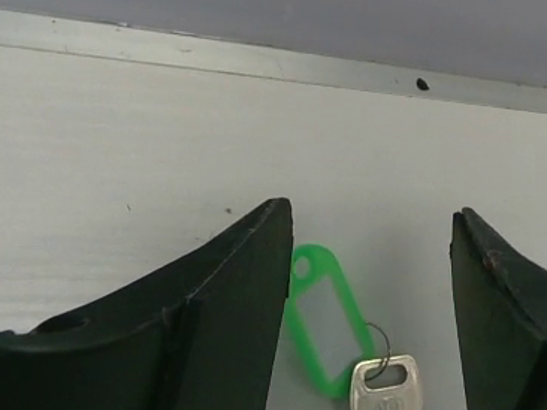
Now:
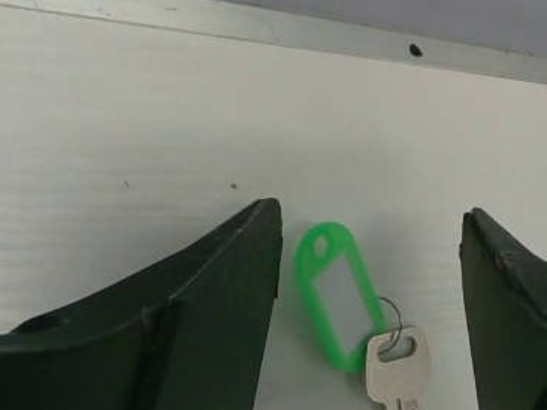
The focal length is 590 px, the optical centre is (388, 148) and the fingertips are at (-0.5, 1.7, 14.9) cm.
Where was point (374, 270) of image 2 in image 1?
[361, 295]
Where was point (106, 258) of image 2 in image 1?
[111, 274]
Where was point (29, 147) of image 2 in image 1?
[48, 173]
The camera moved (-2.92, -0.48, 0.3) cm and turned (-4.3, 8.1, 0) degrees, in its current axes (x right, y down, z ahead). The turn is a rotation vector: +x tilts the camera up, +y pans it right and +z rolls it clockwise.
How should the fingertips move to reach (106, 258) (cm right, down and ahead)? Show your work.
In image 1: (111, 274)
Lens distortion: small
Without the rotation = (111, 274) rotated by (4.3, -8.1, 0) degrees = (6, 237)
Parallax in x = 6 - 106 = -100 px
Pixels from centre = 6 - 388 = -382 px
Depth = (focal length * move right - pixels from centre * move ahead) / parallax = (590 * (-2.92) - (-382) * 0.3) / (-100) = (-1722.8 - (-114.6)) / (-100) = -1608.2 / (-100) = 16.1 cm
Right of the camera = (x - centre x) * depth / focal length = (106 - 388) * 16.1 / 590 = -7.7 cm
Down from the camera = (y - centre y) * depth / focal length = (258 - 148) * 16.1 / 590 = 3.0 cm
From the fingertips = (right, down, depth) - fingertips = (-7.7, 3.0, 16.1) - (-0.5, 1.7, 14.9) = (-7.2, 1.3, 1.2) cm
If I closed now, would that point be between the fingertips? no
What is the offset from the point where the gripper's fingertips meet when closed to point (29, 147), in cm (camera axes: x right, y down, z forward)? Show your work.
In image 1: (48, 173)
Lens distortion: small
Without the rotation = (48, 173) rotated by (4.3, -8.1, 0) degrees = (-74, 129)
Parallax in x = -74 - 29 = -103 px
Pixels from centre = -74 - 388 = -462 px
Depth = (focal length * move right - pixels from centre * move ahead) / parallax = (590 * (-2.92) - (-462) * 0.3) / (-103) = (-1722.8 - (-138.6)) / (-103) = -1584.2 / (-103) = 15.4 cm
Right of the camera = (x - centre x) * depth / focal length = (29 - 388) * 15.4 / 590 = -9.4 cm
Down from the camera = (y - centre y) * depth / focal length = (147 - 148) * 15.4 / 590 = 0.0 cm
From the fingertips = (right, down, depth) - fingertips = (-9.4, 0.0, 15.4) - (-0.5, 1.7, 14.9) = (-8.9, -1.7, 0.5) cm
If I closed now, would that point be between the fingertips? no
